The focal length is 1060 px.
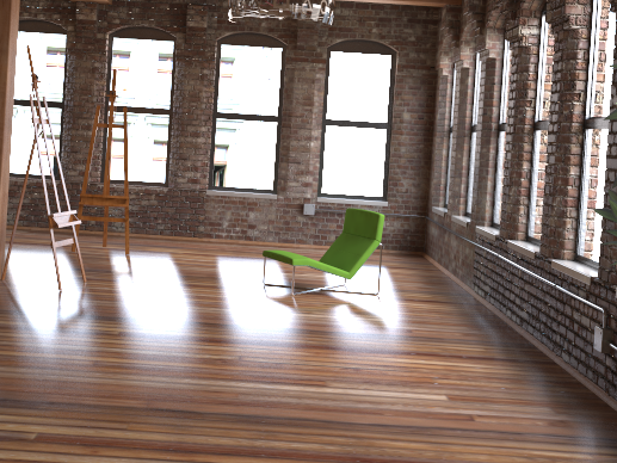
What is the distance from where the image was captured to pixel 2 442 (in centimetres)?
480

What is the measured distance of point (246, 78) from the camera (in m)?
14.2

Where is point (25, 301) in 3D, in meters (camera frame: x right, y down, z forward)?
(-2.29, 0.56, 8.52)

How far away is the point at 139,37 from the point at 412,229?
4.51 metres

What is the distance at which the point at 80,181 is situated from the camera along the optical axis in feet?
46.3

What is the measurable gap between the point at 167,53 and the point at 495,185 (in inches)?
216

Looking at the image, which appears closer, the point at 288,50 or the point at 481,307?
the point at 481,307

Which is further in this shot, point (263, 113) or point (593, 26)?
point (263, 113)

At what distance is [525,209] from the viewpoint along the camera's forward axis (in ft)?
30.6

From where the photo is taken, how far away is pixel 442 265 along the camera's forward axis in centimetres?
1283

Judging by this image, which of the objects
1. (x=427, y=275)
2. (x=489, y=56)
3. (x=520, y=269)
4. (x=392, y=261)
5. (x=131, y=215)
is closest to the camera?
(x=520, y=269)

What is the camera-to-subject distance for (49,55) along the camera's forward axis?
1411 cm

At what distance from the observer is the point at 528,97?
9232 mm

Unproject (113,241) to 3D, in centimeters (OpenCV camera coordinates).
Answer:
(-247, 13, 1338)

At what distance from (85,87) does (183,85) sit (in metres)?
1.31

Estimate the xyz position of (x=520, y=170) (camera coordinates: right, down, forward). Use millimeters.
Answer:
(1856, -543, 9317)

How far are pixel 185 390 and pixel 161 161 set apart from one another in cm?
858

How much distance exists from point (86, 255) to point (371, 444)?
7.13m

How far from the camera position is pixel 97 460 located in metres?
4.66

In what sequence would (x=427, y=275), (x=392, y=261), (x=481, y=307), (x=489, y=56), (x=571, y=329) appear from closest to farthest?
(x=571, y=329), (x=481, y=307), (x=489, y=56), (x=427, y=275), (x=392, y=261)

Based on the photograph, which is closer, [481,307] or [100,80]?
[481,307]

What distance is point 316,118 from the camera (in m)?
14.2

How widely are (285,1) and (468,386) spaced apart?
294 centimetres
